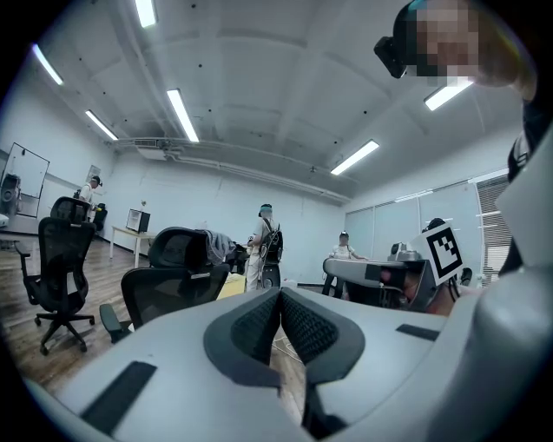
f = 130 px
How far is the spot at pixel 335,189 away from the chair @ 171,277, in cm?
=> Estimated: 437.5cm.
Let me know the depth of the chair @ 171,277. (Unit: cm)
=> Roughly 36.3cm.
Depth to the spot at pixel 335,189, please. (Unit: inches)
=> 154.3in.
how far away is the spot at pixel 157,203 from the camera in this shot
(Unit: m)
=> Maybe 2.970m.
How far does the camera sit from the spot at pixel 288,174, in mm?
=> 3632mm.
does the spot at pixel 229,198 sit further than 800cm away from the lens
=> No
